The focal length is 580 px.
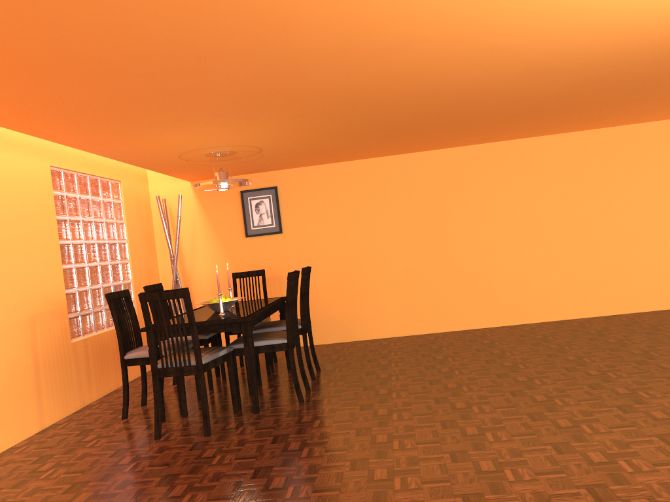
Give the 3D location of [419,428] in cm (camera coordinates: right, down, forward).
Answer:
(41, 86, 282)

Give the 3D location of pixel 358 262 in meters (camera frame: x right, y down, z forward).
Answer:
(0.23, 0.11, 5.53)

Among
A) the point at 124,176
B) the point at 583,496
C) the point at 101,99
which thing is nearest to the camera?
the point at 583,496

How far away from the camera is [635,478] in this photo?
2.03 metres

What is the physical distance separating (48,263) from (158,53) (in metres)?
2.29

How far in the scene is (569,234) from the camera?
5.35m

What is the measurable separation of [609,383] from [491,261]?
231 centimetres

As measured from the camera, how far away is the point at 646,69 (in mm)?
3271

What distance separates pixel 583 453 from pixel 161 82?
7.59ft

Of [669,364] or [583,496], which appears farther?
[669,364]

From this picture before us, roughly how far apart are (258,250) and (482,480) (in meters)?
3.79

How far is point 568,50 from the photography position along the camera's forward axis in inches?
107

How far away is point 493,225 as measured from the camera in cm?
541

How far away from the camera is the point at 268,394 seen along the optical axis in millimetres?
3849

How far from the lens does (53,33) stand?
1866 millimetres

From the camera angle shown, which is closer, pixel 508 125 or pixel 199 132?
pixel 199 132

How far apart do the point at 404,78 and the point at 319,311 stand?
3093 mm

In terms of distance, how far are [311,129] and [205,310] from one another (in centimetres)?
150

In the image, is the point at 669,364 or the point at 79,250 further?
the point at 79,250

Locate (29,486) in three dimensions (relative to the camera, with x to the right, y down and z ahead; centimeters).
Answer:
(-140, 108, 265)

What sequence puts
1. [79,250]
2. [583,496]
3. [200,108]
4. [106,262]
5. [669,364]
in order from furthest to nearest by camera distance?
[106,262] → [79,250] → [669,364] → [200,108] → [583,496]

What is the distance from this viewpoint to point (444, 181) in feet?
17.9

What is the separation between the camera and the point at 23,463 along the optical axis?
3000 millimetres
